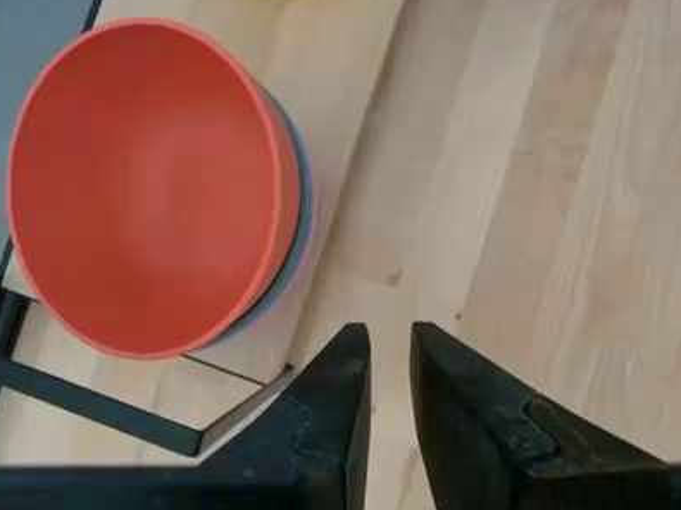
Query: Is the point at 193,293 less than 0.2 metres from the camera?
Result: no
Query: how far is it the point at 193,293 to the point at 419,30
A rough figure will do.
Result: 0.24 metres
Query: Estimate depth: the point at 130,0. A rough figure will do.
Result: 0.37 metres
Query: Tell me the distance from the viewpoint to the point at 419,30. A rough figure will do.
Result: 0.39 metres
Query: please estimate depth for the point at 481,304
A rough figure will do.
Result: 0.38 metres
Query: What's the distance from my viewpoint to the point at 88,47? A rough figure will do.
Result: 0.24 metres
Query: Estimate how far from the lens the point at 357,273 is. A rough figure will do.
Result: 0.39 metres
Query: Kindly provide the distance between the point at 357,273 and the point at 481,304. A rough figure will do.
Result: 0.09 metres
